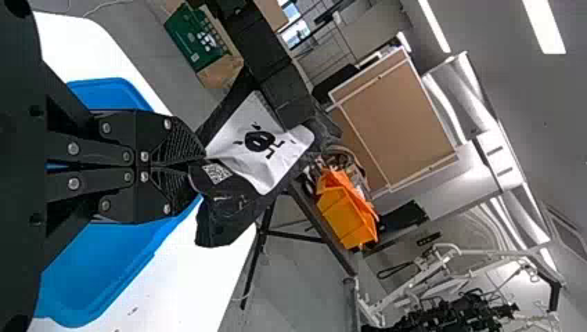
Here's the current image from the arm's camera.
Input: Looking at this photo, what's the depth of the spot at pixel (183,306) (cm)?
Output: 46.4 cm from the camera.
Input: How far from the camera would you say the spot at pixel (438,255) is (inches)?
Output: I'd estimate 127.1 in.
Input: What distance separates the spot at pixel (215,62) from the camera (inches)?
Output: Its depth is about 112.5 in.
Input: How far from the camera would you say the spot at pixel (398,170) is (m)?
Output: I'd say 3.472 m.
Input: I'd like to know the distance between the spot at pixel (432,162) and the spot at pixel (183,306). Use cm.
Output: roughly 343.1 cm
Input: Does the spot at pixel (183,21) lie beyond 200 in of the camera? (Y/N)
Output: N
